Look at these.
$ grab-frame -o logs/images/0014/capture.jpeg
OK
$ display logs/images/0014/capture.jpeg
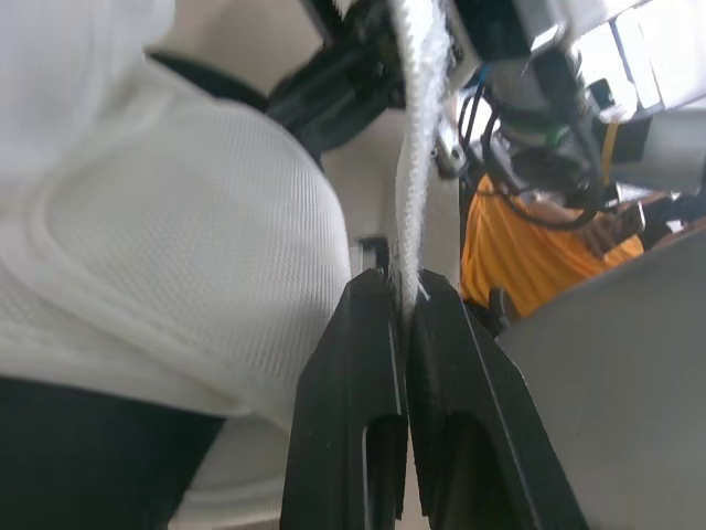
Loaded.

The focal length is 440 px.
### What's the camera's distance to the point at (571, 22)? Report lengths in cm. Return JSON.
{"estimate_cm": 13.9}

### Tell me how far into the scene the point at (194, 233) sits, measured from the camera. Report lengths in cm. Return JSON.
{"estimate_cm": 9.0}

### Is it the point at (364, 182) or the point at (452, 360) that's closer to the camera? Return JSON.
{"estimate": "point at (452, 360)"}

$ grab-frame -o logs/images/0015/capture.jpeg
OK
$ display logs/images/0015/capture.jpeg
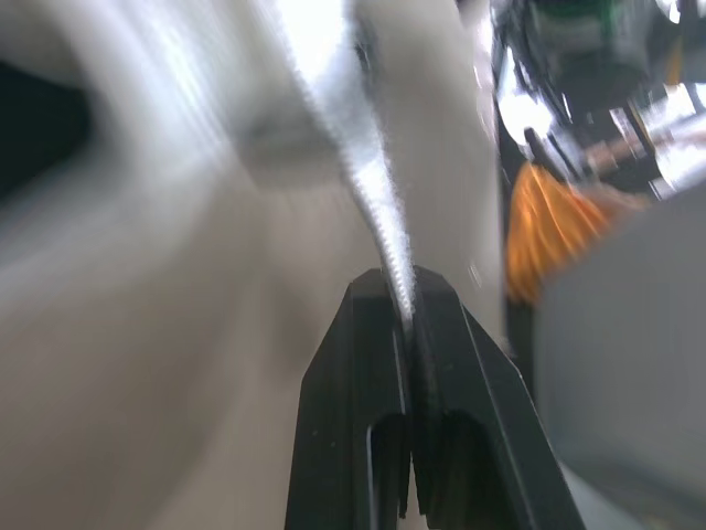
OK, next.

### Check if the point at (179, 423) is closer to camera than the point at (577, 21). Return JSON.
{"estimate": true}

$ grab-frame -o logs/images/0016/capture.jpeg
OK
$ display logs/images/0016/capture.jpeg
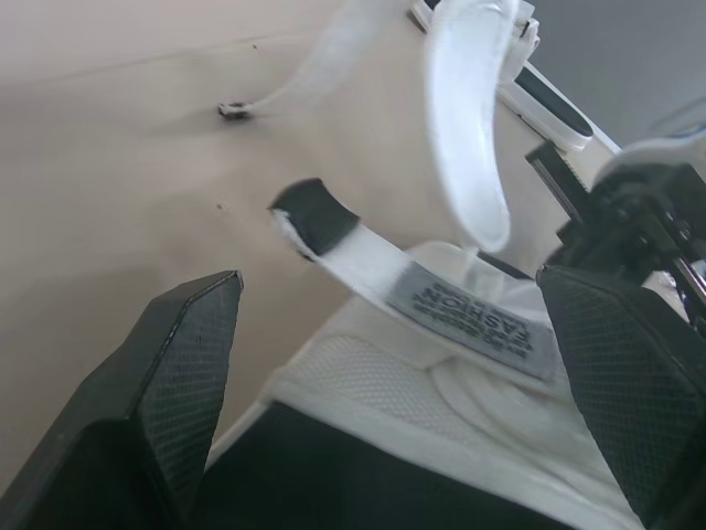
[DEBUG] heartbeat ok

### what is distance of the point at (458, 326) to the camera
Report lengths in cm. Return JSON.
{"estimate_cm": 9.7}

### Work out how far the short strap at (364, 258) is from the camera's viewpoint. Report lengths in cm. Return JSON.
{"estimate_cm": 10.1}

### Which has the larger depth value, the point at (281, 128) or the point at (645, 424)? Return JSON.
{"estimate": "point at (281, 128)"}

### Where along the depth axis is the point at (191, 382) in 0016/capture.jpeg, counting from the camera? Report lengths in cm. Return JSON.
{"estimate_cm": 7.0}

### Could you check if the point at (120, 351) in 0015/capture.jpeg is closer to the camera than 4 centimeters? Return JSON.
{"estimate": false}

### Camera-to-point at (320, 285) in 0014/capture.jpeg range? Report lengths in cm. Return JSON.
{"estimate_cm": 10.4}

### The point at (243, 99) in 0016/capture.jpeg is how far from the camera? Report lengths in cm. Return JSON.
{"estimate_cm": 18.5}

